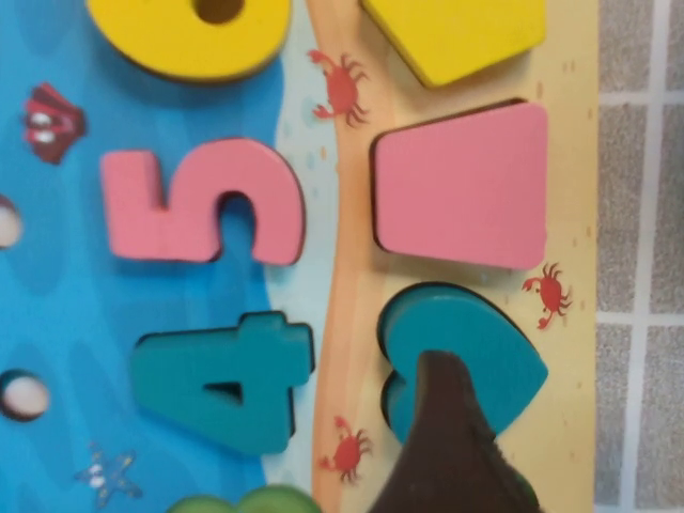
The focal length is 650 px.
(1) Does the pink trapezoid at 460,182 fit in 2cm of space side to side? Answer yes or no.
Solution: No
